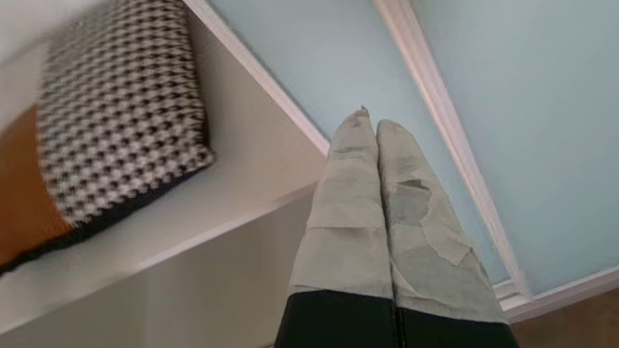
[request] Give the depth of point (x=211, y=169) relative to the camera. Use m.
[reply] 0.678 metres
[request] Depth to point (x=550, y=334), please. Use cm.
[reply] 88.4 centimetres
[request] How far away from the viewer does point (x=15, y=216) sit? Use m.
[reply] 0.680 metres
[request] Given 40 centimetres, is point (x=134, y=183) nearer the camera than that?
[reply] No
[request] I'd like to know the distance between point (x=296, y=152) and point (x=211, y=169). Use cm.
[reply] 13.3 centimetres
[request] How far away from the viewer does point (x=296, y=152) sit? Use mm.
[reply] 621 millimetres
